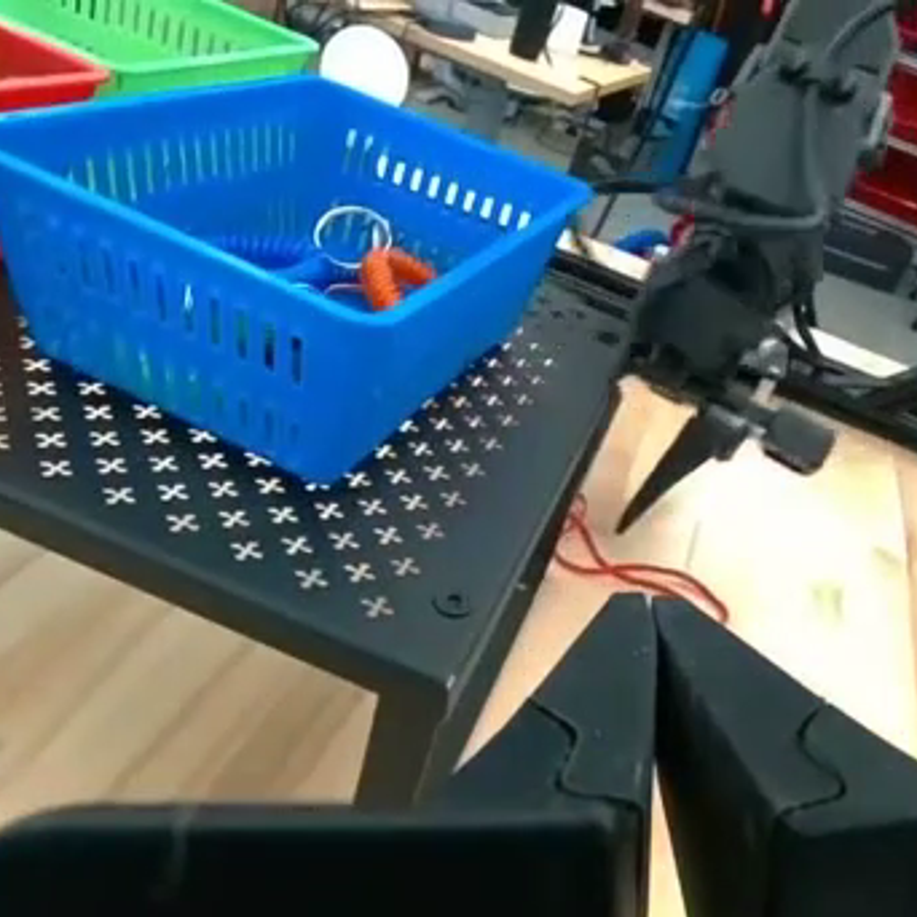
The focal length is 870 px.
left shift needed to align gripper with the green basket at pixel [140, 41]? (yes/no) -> yes
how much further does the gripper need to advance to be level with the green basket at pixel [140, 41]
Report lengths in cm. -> That'd be 30.1 centimetres.
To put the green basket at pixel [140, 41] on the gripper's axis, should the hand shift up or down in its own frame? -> You'd move up.
